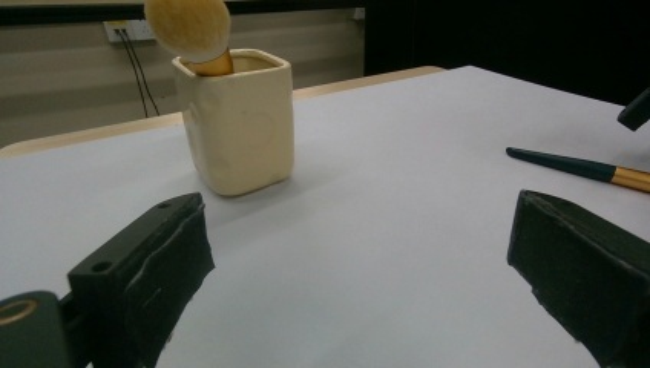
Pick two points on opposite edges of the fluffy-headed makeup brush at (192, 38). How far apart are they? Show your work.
True size: about 4.1 cm
Opposite edges: (157, 38), (227, 38)
Apparent size = 227 - 157 = 70 px
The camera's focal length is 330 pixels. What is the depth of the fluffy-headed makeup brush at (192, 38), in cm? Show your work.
Depth = focal length * true size / apparent size = 330 * 4.1 / 70 = 19.3 cm
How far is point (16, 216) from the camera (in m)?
0.272
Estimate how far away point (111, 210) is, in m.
0.280
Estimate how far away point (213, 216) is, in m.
0.277
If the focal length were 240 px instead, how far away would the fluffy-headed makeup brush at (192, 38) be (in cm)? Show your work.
Depth = focal length * true size / apparent size = 240 * 4.1 / 70 = 14.1 cm
